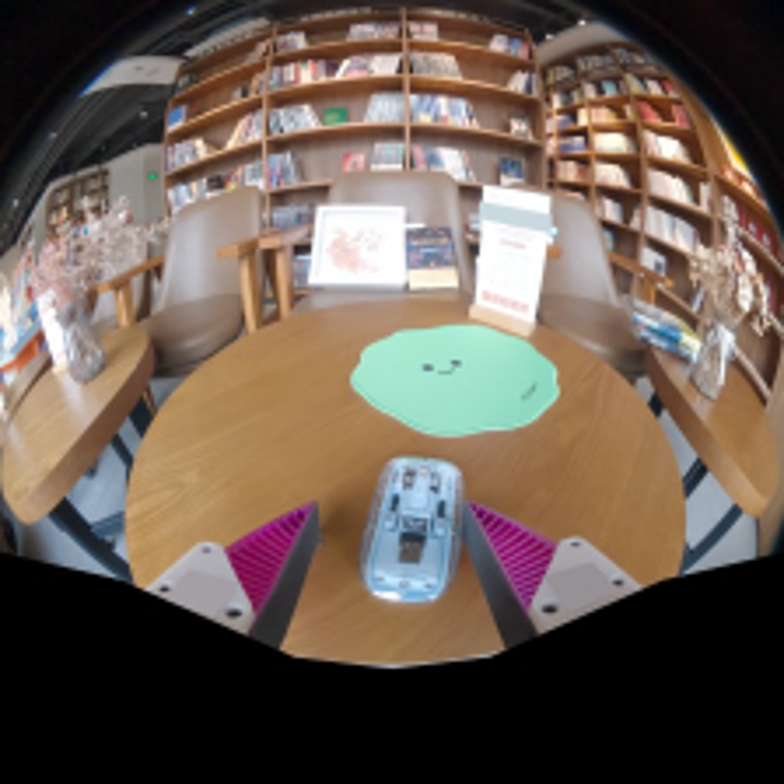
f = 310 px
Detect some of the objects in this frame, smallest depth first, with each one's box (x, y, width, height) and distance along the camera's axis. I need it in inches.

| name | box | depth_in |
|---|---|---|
| green mat | [350, 326, 210, 112] | 13.3 |
| brown leather chair | [140, 186, 122, 192] | 33.3 |
| white framed picture | [308, 203, 98, 87] | 35.0 |
| dark book | [406, 228, 52, 62] | 35.0 |
| brown leather chair | [294, 172, 178, 140] | 36.1 |
| brown leather chair | [514, 186, 130, 196] | 36.7 |
| dark book | [424, 147, 20, 25] | 56.6 |
| dark book | [500, 158, 25, 28] | 60.3 |

